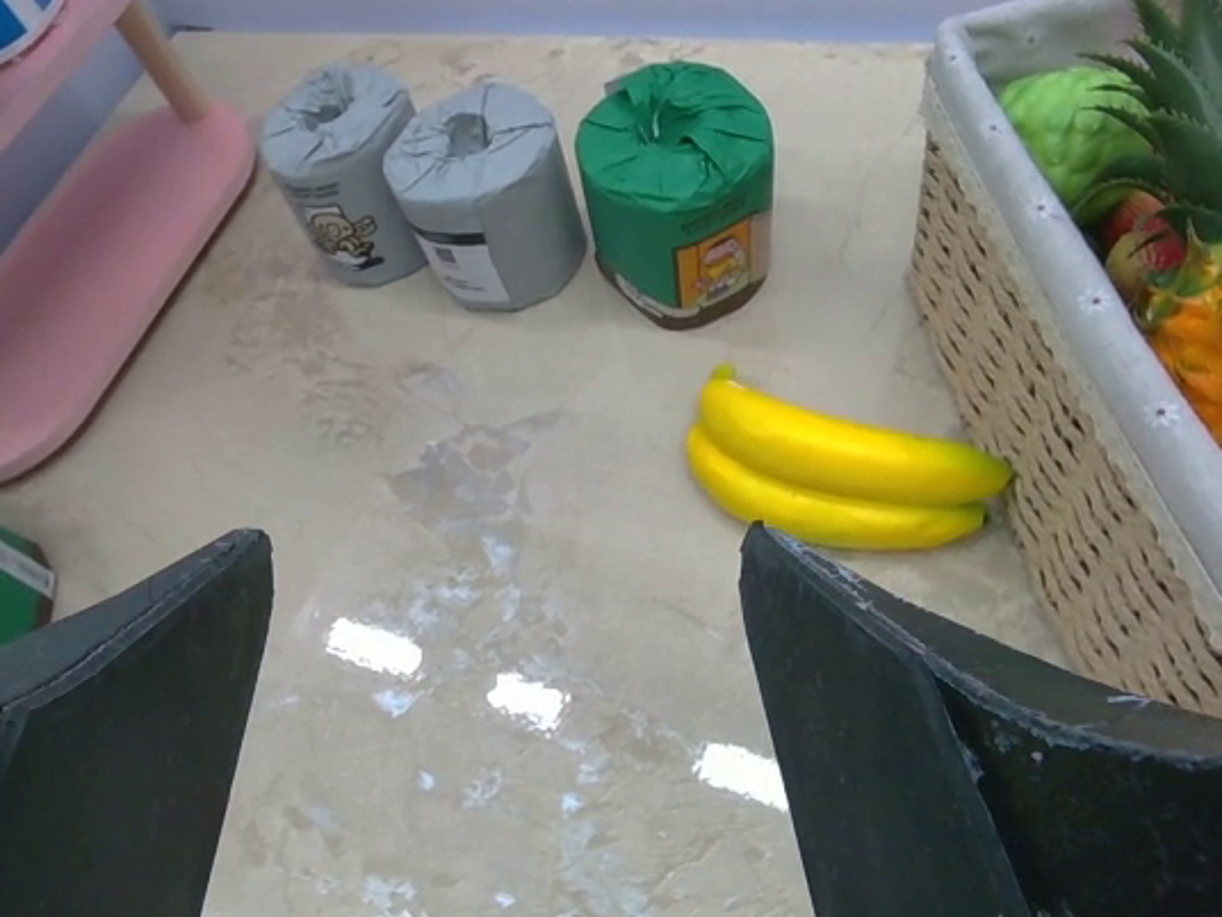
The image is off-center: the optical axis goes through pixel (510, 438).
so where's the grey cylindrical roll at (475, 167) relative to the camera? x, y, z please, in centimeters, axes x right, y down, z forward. (-2.1, -16.1, 53.5)
